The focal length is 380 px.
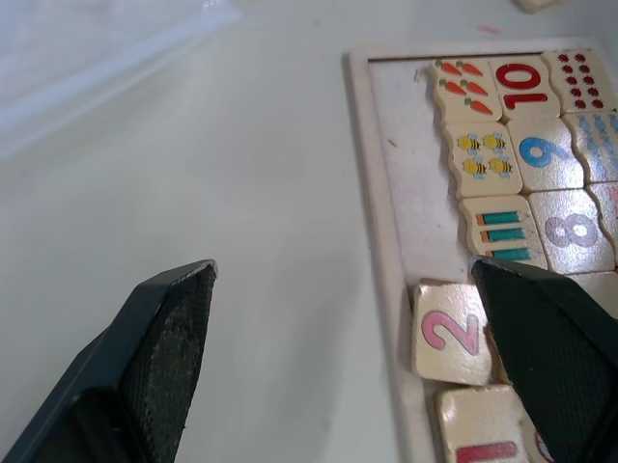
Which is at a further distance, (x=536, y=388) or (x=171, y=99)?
(x=171, y=99)

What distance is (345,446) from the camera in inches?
5.03

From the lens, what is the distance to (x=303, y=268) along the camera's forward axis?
0.488 feet

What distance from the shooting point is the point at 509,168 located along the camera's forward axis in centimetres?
16.1

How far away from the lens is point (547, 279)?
0.247ft

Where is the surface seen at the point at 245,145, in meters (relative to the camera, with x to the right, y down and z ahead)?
(-0.028, -0.037, 0.167)

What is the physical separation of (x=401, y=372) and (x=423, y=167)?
8.5 cm

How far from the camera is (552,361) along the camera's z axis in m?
0.069

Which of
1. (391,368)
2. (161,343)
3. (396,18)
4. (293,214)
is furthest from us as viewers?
(396,18)

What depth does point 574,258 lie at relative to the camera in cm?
14.8

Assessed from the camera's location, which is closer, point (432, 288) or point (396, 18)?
point (432, 288)

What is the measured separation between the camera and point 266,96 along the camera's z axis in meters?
0.176

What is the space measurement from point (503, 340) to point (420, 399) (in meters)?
0.056

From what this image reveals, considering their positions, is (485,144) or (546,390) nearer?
(546,390)

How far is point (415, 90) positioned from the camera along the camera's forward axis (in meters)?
0.178

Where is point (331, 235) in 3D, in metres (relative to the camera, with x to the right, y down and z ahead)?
(0.009, 0.002, 0.154)

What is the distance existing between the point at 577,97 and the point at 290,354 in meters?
0.174

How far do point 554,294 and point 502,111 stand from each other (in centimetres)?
12.7

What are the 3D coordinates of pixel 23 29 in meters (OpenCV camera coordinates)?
(-0.132, -0.092, 0.172)

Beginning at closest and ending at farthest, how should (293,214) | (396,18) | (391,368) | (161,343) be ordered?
(161,343) < (391,368) < (293,214) < (396,18)

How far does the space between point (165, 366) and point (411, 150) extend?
0.135m

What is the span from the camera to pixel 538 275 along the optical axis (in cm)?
7.8

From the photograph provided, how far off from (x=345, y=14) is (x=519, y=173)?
0.385ft
